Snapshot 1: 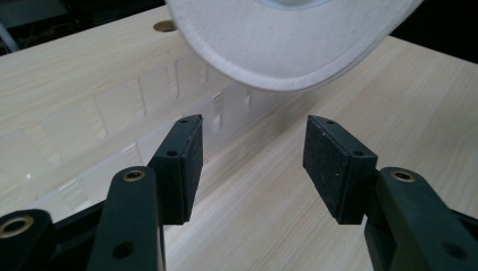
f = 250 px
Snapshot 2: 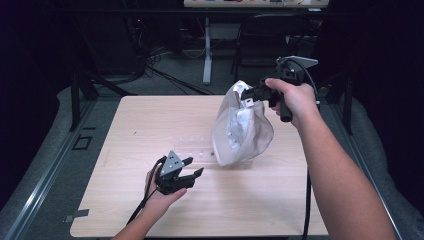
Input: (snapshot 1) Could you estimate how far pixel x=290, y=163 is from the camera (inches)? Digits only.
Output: 9.4
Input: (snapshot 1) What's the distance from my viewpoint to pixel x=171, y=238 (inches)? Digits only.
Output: 7.4
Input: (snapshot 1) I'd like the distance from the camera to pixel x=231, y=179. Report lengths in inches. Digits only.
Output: 8.8
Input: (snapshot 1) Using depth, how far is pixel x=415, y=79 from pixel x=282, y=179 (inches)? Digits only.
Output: 10.3
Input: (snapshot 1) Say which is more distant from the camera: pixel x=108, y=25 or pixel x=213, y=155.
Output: pixel x=108, y=25
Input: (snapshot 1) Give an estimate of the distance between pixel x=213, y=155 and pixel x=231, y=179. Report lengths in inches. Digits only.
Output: 1.3
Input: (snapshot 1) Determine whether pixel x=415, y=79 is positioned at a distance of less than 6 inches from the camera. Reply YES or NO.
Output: NO
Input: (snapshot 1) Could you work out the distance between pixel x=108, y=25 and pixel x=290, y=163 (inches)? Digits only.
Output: 15.5
